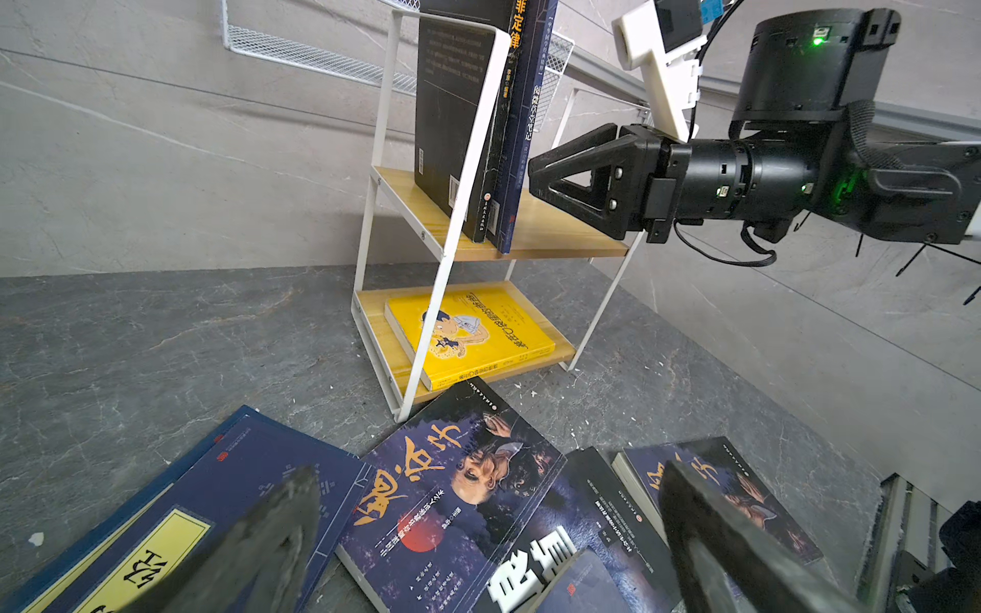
Question: Cutting a taut straight cable from the camera to each object, which object, the yellow book seen at (472, 329) or the dark upright book seen at (451, 116), gets the longer cable?
Answer: the yellow book

Question: Towing the yellow book seen at (472, 329) and the dark upright book seen at (451, 116) away from the lens together, is the yellow book seen at (472, 329) the trailing one?
Answer: no

